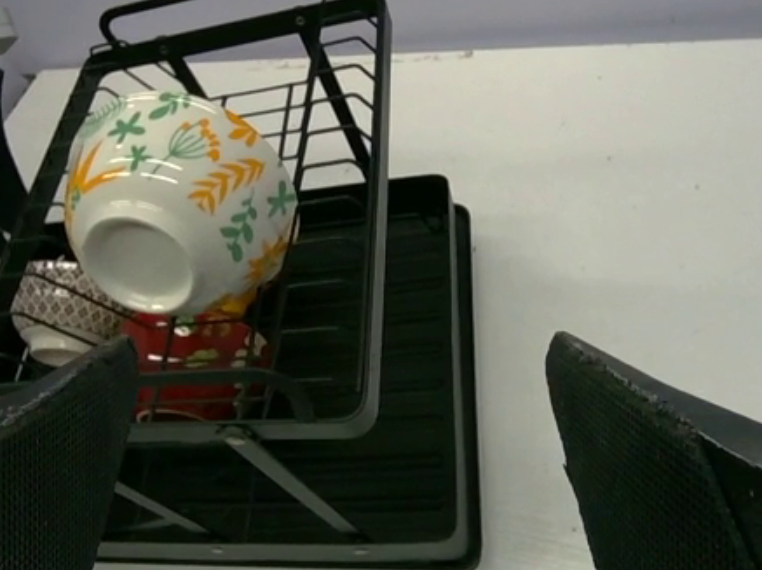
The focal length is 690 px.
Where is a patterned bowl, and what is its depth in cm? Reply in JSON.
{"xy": [182, 199], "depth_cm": 28.9}
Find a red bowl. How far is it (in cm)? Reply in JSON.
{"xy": [208, 342], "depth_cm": 46.7}
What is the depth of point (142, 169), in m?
0.289
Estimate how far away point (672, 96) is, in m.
0.660
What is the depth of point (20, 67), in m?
1.041
